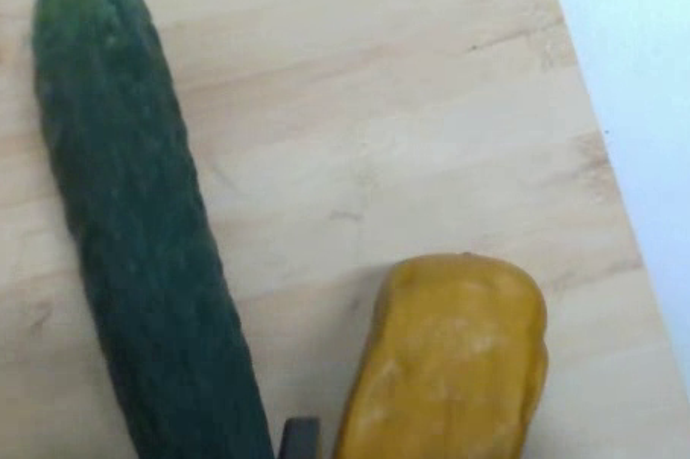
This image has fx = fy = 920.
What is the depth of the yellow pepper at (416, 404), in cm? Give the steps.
Actual span ~ 4.8 cm
Opposite edges: (351, 388), (525, 431)
Apparent span = sqrt((525 - 351)**2 + (431 - 388)**2) = 179 px
Depth = focal length * actual span / apparent span = 920 * 4.8 / 179 = 24.7 cm
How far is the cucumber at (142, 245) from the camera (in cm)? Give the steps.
Actual span ~ 3.7 cm
Opposite edges: (79, 263), (208, 227)
Apparent span = sqrt((208 - 79)**2 + (263 - 227)**2) = 134 px
Depth = focal length * actual span / apparent span = 920 * 3.7 / 134 = 25.4 cm
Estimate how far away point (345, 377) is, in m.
0.291
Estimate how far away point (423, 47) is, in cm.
31.2
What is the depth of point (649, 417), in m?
0.292
